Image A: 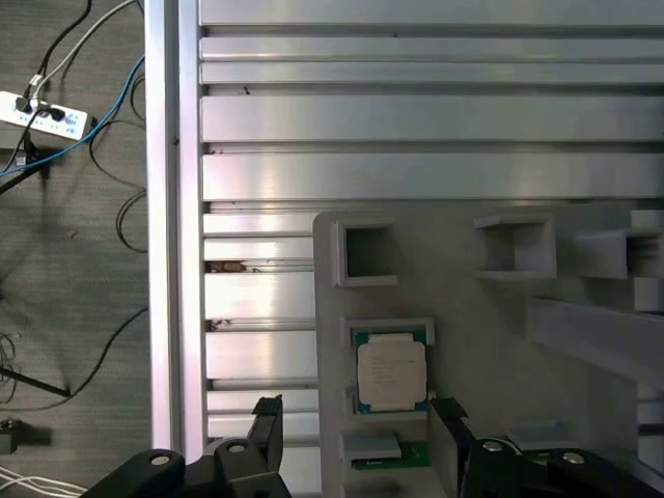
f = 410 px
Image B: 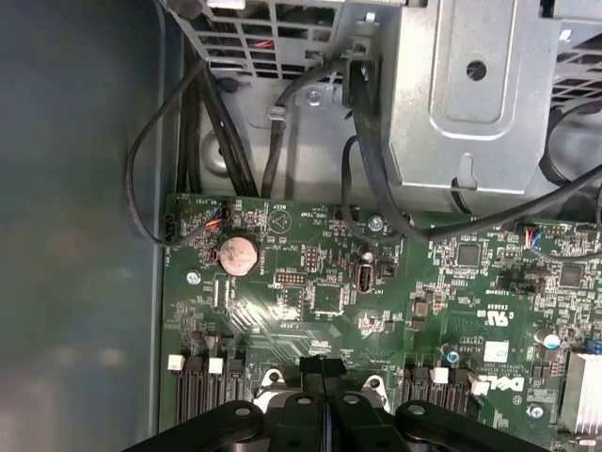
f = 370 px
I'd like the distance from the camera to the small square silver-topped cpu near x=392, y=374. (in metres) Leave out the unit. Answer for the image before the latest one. 0.257
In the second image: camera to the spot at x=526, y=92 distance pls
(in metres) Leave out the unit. 0.112
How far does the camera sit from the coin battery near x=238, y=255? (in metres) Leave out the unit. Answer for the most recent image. 0.194
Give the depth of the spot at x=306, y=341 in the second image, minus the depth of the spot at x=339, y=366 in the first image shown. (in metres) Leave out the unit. -0.064
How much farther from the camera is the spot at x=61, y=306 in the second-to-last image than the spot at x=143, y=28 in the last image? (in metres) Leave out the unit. 0.934
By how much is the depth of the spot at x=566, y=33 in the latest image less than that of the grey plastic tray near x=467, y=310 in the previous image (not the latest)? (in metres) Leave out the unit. 0.155
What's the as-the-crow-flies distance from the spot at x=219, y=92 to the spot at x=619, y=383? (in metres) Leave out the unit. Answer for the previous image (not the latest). 0.339
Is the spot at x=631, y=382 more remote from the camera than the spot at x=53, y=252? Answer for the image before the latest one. No.
